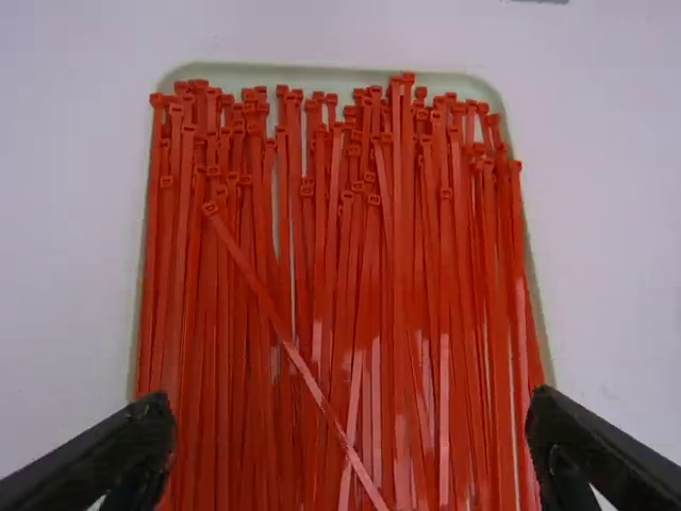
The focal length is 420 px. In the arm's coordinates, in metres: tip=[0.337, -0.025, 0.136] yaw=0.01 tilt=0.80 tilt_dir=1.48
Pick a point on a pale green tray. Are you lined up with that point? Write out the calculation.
Pale green tray: pixel (319, 71)
Spot straight below the gripper: (323, 408)
Gap right in the picture ≈ -0.007 m
Gap up in the picture ≈ 0.246 m
Picture right, in the arm's axes = (cos(yaw), sin(yaw)) = (cos(0.01), sin(0.01)) = (1.000, 0.010)
Picture up, in the arm's axes = (-sin(yaw), cos(yaw)) = (-0.010, 1.000)
Move = gap right × picture right + gap up × picture up = -0.007 × (1.000, 0.010) + 0.246 × (-0.010, 1.000) = (-0.009, 0.246) m
Goal = tip + move = (0.337, -0.025) + (-0.009, 0.246) = (0.328, 0.221) m
Distance to move = √((-0.009)² + 0.246²) = 0.246 m
Lined up (within 0.02 m)? 0.246 ≥ 0.02, so no
